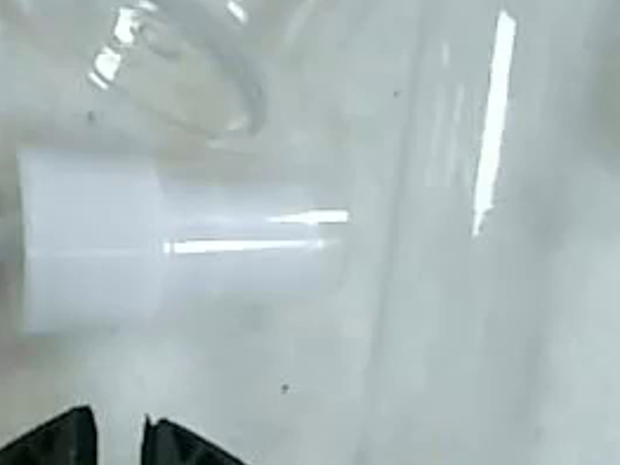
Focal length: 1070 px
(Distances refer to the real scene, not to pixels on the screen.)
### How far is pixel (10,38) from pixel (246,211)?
The distance is about 4.1 cm.

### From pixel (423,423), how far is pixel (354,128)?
Looks like 4.4 cm.

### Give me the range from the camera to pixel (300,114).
Depth: 15.9 cm.

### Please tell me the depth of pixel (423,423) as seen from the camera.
About 15.7 cm.

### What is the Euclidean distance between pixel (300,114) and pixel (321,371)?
~3.7 cm

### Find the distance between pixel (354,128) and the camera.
16.1 cm from the camera.

